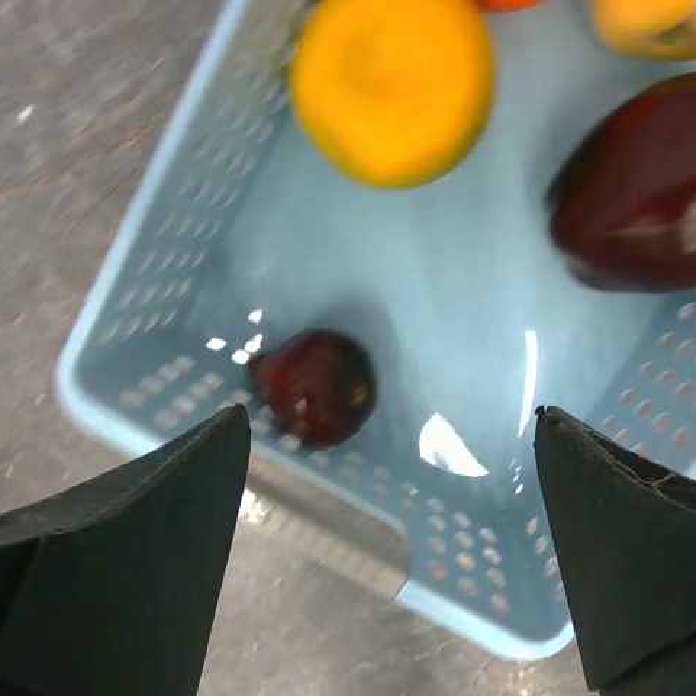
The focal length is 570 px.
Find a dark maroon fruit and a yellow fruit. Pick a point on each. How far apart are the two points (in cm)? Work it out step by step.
Dark maroon fruit: pixel (318, 387), depth ~ 23.1 cm
Yellow fruit: pixel (392, 76), depth ~ 19.1 cm
Offset across the image ~ 11.3 cm
Depth offset = 23.1 - 19.1 = 4.0 cm
Straight-line distance = sqrt(offset across the image**2 + depth offset**2) = sqrt(11.3**2 + 4.0**2) = 12.0 cm
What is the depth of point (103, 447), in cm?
28.7
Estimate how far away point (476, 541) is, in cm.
25.2
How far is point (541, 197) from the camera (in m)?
0.256
